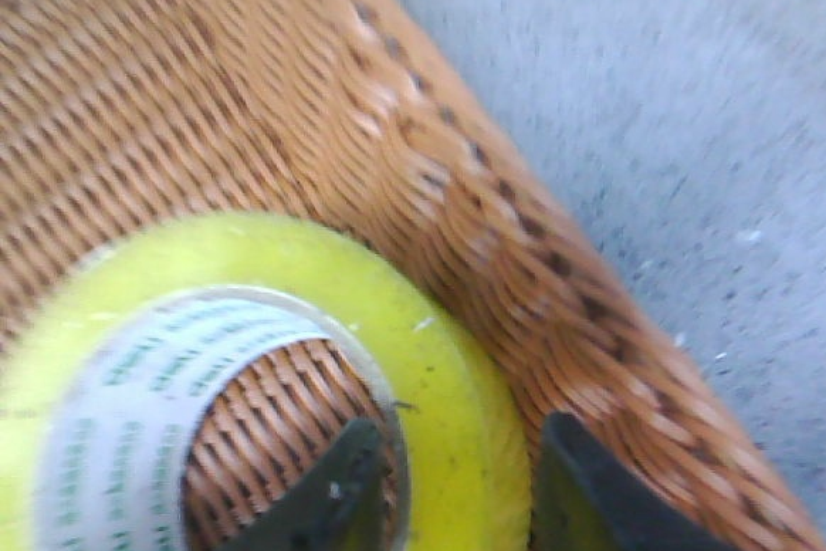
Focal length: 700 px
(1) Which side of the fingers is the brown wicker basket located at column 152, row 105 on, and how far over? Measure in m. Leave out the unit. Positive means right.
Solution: -0.092
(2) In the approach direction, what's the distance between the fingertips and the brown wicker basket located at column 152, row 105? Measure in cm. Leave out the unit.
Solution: 13.1
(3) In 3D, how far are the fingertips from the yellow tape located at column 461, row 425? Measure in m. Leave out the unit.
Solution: 0.013
